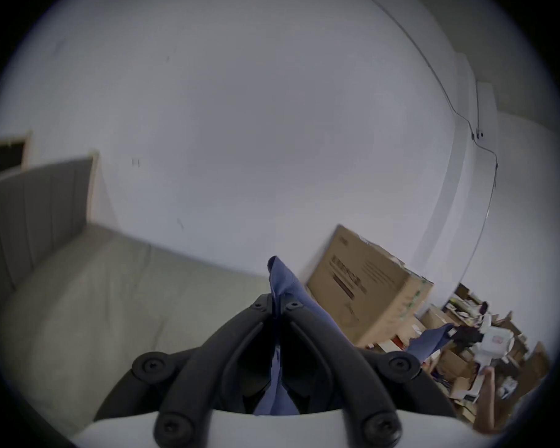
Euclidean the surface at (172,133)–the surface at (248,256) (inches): 31.5
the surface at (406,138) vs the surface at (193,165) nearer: surface at (193,165)
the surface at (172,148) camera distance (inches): 27.4
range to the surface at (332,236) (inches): 46.2
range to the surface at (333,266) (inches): 42.8
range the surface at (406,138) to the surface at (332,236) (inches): 40.5
